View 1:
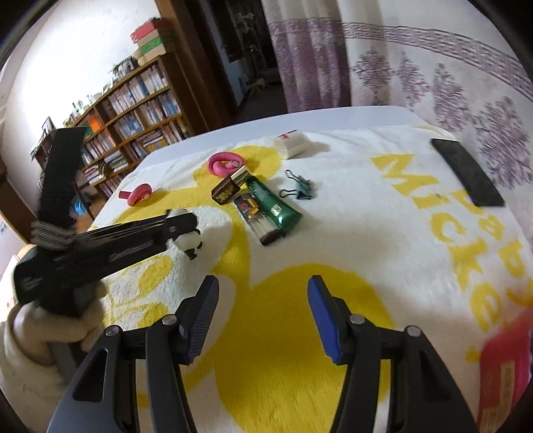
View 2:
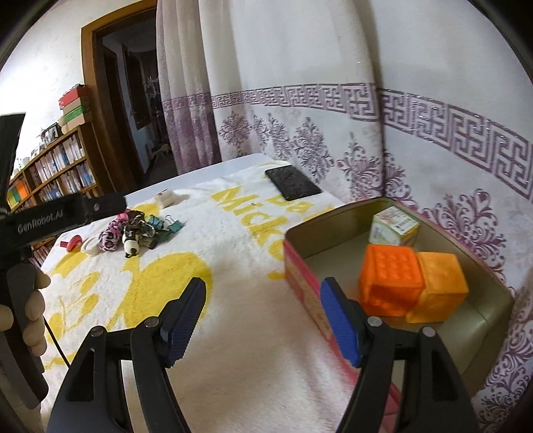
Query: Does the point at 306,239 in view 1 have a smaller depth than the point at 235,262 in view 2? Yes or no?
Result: Yes.
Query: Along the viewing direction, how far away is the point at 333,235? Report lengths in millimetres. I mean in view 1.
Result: 188mm.
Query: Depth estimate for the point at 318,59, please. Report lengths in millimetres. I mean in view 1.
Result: 432mm.
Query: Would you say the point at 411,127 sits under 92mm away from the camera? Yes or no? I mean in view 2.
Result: No.
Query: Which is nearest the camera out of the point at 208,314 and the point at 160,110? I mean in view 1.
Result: The point at 208,314.
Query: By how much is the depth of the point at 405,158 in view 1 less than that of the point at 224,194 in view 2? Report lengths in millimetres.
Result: 206mm.
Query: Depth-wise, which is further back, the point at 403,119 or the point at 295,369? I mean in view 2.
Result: The point at 403,119.
